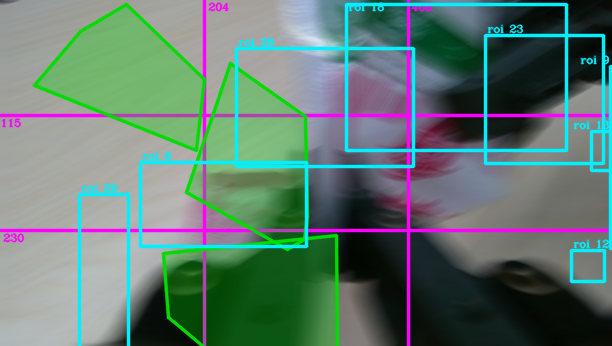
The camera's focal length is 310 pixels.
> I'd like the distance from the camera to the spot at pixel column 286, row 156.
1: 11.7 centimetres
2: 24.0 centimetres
2: 24.0 centimetres
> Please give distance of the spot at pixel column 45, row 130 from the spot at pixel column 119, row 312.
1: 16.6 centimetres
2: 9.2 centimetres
1: 16.6 centimetres
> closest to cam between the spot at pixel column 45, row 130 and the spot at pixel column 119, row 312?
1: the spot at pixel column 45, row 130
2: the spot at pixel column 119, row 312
2: the spot at pixel column 119, row 312
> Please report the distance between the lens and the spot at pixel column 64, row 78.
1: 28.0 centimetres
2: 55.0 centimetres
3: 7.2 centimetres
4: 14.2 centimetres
1: 28.0 centimetres
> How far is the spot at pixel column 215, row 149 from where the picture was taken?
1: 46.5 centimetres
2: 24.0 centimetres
2: 24.0 centimetres
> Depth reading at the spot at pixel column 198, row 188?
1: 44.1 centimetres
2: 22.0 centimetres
2: 22.0 centimetres
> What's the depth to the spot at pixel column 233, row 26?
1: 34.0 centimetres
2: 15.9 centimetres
1: 34.0 centimetres
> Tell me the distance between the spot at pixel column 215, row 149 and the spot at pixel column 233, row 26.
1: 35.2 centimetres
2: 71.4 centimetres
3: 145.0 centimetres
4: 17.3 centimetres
4: 17.3 centimetres
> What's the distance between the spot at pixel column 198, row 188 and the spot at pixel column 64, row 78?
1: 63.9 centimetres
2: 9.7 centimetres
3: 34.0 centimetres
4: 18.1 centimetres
4: 18.1 centimetres
